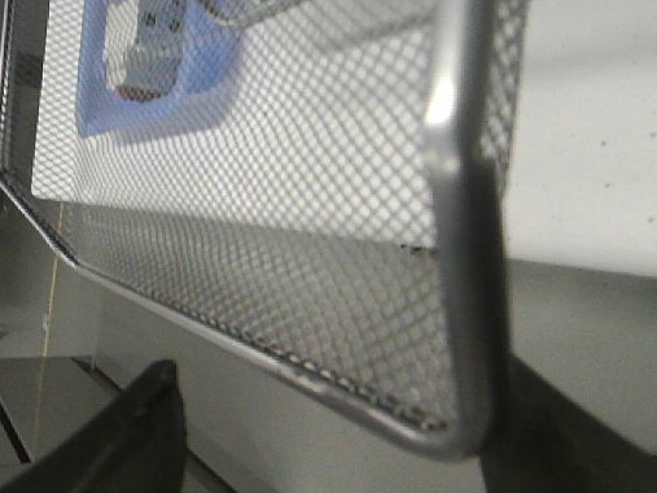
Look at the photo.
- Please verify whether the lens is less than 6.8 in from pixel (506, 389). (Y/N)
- Y
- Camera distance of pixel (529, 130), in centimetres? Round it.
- Maybe 20 cm.
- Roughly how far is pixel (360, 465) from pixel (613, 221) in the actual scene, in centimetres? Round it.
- My estimate is 133 cm.
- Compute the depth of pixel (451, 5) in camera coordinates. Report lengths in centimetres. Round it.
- Its depth is about 6 cm.
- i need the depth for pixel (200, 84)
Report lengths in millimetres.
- Looks like 375 mm.
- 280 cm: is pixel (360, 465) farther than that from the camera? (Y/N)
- N
